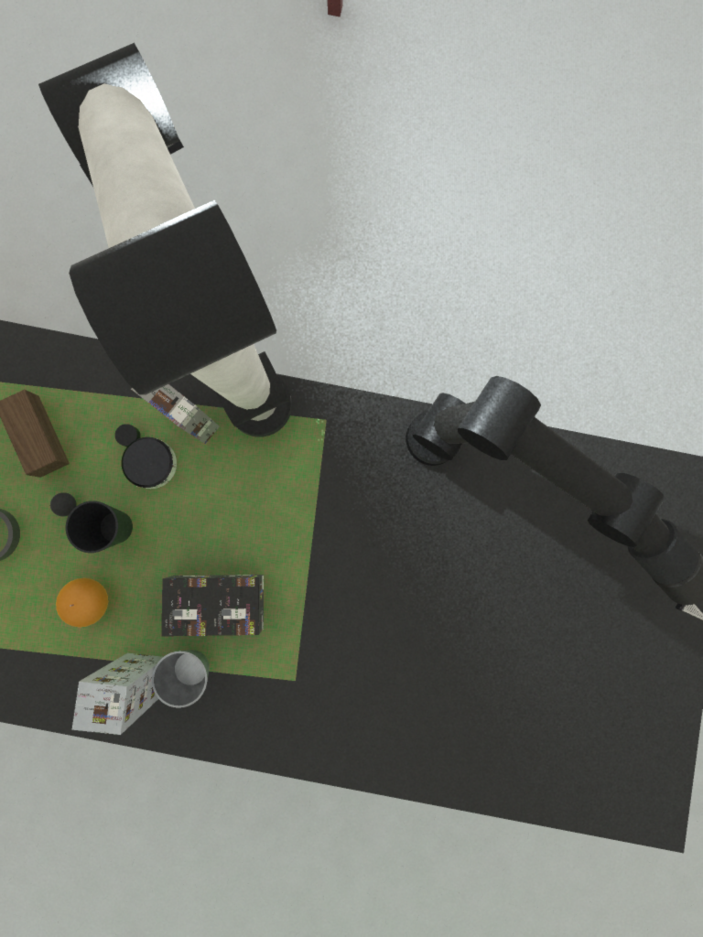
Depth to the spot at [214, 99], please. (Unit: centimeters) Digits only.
198.8
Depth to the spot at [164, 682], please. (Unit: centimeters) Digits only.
99.2
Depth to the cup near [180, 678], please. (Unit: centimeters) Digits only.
103.5
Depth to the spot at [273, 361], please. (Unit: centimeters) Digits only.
191.0
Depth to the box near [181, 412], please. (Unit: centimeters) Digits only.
90.0
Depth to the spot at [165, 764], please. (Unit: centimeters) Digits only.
178.8
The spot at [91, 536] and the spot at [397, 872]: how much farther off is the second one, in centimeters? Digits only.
75.8
